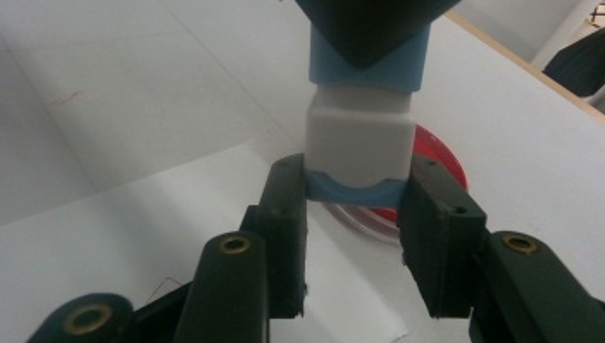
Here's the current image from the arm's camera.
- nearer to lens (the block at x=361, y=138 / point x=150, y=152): block at x=361, y=138
